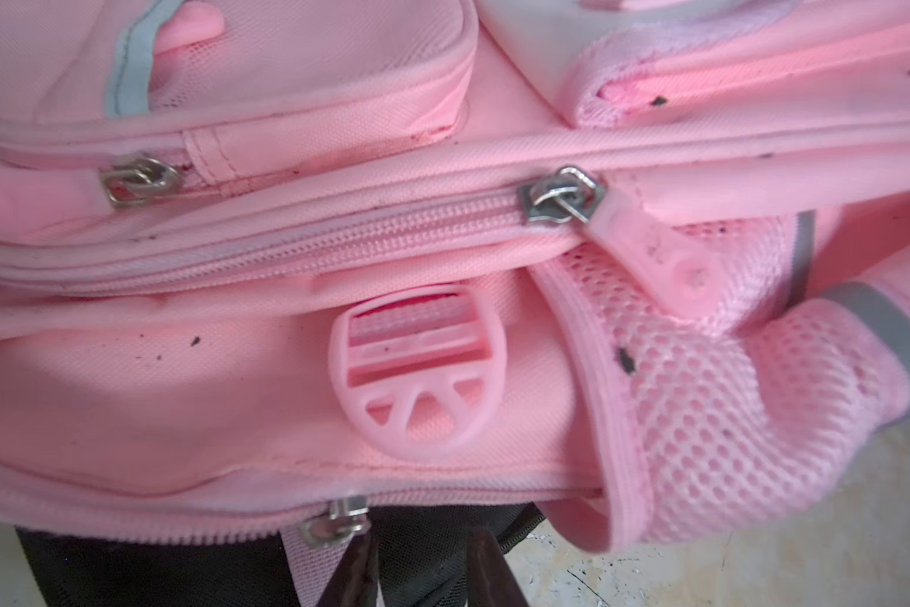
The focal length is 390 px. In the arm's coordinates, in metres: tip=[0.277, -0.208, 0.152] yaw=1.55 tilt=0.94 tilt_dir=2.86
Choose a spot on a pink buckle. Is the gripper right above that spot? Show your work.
Pink buckle: pixel (437, 323)
Going straight down, the gripper lands at: (332, 541)
Offset right in the picture ≈ -0.006 m (as if seen from straight overhead; perspective puts the point's pixel right of the landing spot)
Offset up in the picture ≈ 0.044 m
Picture right, in the arm's axes = (cos(yaw), sin(yaw)) = (cos(1.55), sin(1.55)) = (0.021, 1.000)
Picture up, in the arm's axes = (-sin(yaw), cos(yaw)) = (-1.000, 0.021)
Move = offset right · picture right + offset up · picture up = -0.006 · (0.021, 1.000) + 0.044 · (-1.000, 0.021) = (-0.044, -0.005) m
New position = tip + move = (0.277, -0.208) + (-0.044, -0.005) = (0.233, -0.213) m
Distance to move = √((-0.044)² + (-0.005)²) = 0.044 m
Lined up (within 0.02 m)? 0.044 ≥ 0.02, so no
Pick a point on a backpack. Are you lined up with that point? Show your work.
Backpack: pixel (286, 264)
Going straight down, the gripper lands at: (332, 541)
Offset right in the picture ≈ -0.039 m
Offset up in the picture ≈ 0.057 m
Picture right, in the arm's axes = (cos(yaw), sin(yaw)) = (cos(1.55), sin(1.55)) = (0.021, 1.000)
Picture up, in the arm's axes = (-sin(yaw), cos(yaw)) = (-1.000, 0.021)
Move = offset right · picture right + offset up · picture up = -0.039 · (0.021, 1.000) + 0.057 · (-1.000, 0.021) = (-0.058, -0.038) m
New position = tip + move = (0.277, -0.208) + (-0.058, -0.038) = (0.219, -0.246) m
Distance to move = √((-0.058)² + (-0.038)²) = 0.069 m
Lined up (within 0.02 m)? 0.069 ≥ 0.02, so no
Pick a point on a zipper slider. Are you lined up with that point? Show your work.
Zipper slider: pixel (137, 181)
Going straight down, the gripper lands at: (332, 541)
Offset right in the picture ≈ -0.074 m
Offset up in the picture ≈ 0.073 m
Picture right, in the arm's axes = (cos(yaw), sin(yaw)) = (cos(1.55), sin(1.55)) = (0.021, 1.000)
Picture up, in the arm's axes = (-sin(yaw), cos(yaw)) = (-1.000, 0.021)
Move = offset right · picture right + offset up · picture up = -0.074 · (0.021, 1.000) + 0.073 · (-1.000, 0.021) = (-0.075, -0.072) m
New position = tip + move = (0.277, -0.208) + (-0.075, -0.072) = (0.202, -0.280) m
Distance to move = √((-0.075)² + (-0.072)²) = 0.104 m
Lined up (within 0.02 m)? 0.104 ≥ 0.02, so no
